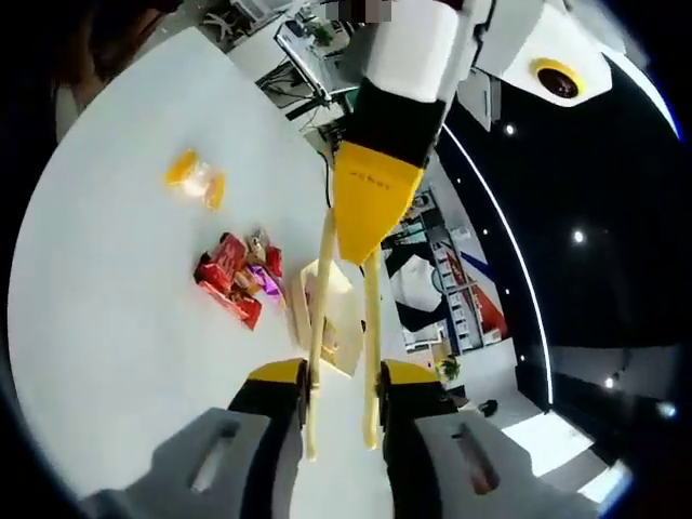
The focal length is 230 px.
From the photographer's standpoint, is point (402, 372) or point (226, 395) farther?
point (226, 395)

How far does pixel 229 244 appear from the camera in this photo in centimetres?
21.2

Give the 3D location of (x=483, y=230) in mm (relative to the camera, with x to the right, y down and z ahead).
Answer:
(3268, -636, 4545)

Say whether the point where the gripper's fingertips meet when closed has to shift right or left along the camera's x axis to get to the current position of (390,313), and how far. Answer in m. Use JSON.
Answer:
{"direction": "right", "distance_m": 0.183}

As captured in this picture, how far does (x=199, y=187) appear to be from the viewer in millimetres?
192

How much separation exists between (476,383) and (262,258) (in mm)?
5102

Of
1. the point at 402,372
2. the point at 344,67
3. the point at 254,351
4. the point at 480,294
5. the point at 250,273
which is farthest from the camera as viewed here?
the point at 480,294

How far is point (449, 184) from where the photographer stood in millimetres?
5020

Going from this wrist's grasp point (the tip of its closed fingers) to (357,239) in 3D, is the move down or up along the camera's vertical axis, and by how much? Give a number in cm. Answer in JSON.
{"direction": "up", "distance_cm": 6.2}

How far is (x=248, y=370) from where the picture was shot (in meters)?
0.198

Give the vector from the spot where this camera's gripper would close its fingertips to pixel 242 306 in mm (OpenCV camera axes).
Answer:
(-113, -7, 83)

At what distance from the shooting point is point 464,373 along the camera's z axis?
12.381ft

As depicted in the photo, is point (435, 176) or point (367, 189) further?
point (435, 176)

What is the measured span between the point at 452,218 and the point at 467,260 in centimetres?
104.3

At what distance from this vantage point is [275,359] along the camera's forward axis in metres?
0.241

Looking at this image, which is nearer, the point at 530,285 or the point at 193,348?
the point at 193,348

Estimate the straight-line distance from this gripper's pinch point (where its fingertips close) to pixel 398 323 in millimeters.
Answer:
912

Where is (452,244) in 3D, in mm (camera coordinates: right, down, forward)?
(2533, -308, 4849)

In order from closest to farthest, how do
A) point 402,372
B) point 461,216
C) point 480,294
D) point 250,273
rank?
point 402,372 → point 250,273 → point 480,294 → point 461,216

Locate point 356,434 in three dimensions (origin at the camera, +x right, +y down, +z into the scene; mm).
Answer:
(24, 327, 329)

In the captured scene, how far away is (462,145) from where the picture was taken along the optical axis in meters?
3.666

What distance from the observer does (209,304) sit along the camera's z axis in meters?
0.185

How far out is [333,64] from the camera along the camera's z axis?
594 mm

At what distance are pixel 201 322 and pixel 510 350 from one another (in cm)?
542.4

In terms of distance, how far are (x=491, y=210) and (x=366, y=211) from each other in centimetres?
508.0

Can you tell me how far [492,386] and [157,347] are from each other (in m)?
5.374

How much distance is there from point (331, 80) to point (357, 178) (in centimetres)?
70.4
